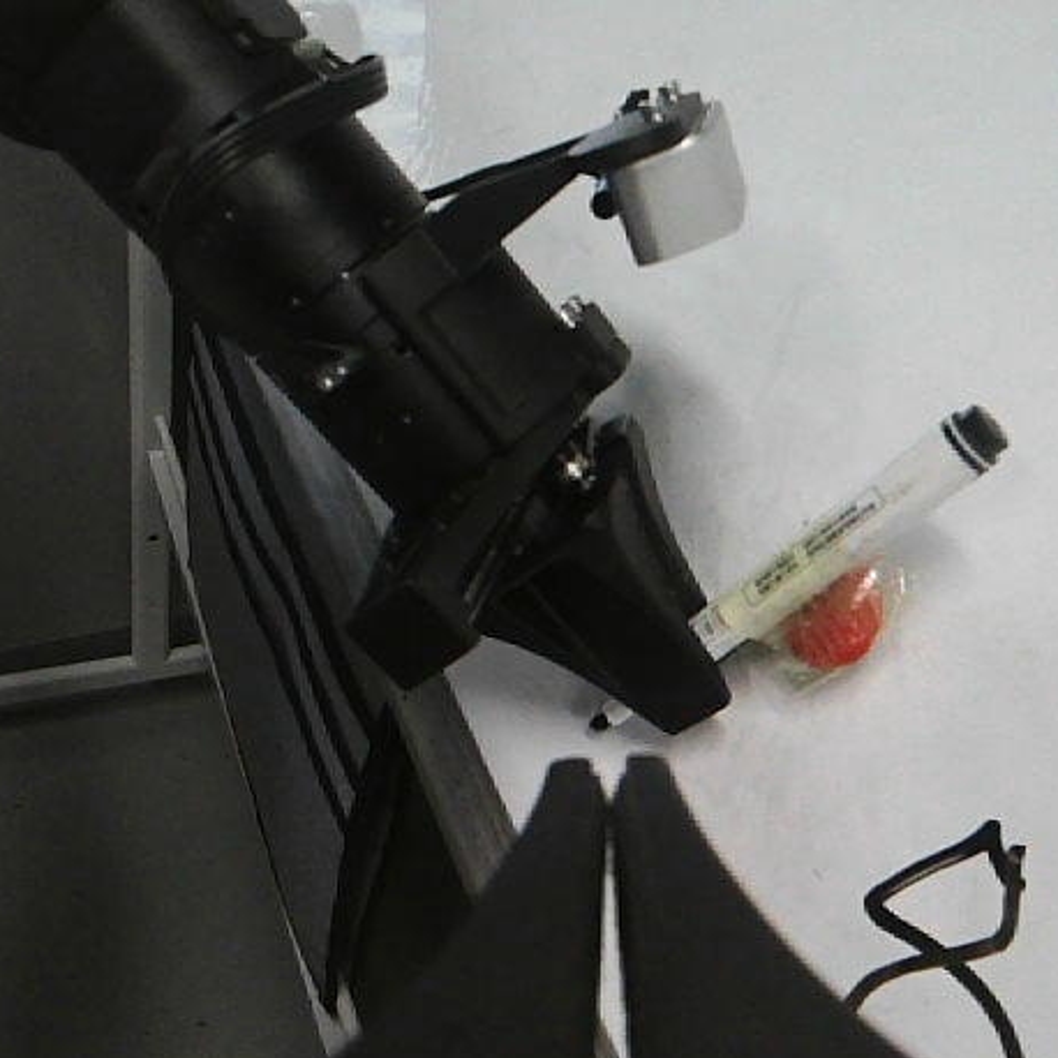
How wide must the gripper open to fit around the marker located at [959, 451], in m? The marker located at [959, 451]: about 0.014 m.
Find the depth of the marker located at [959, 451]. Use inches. That's 10.5 in.
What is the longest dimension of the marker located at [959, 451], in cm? It's 9.2 cm long.
